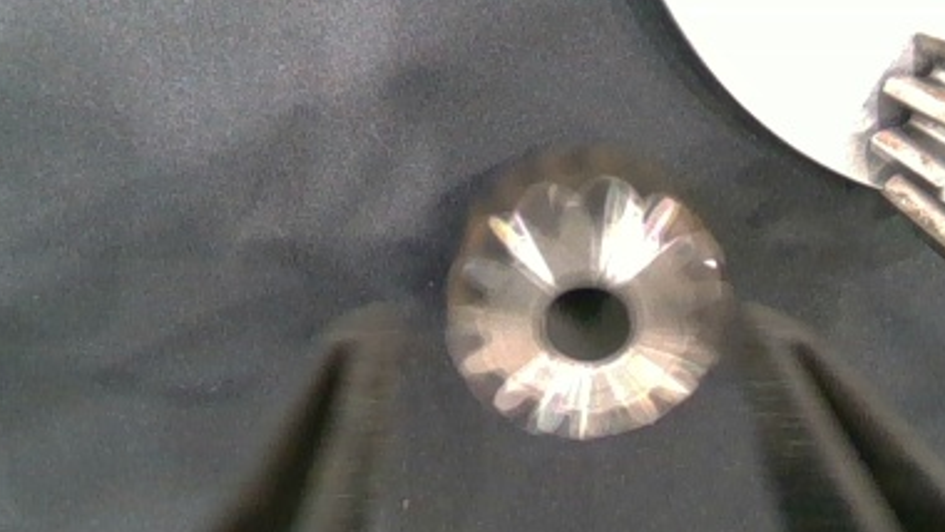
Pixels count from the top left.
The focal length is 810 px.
**Is the smaller gear small enough across to fit a 7.4 cm opening? Answer in JSON.**
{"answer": true}

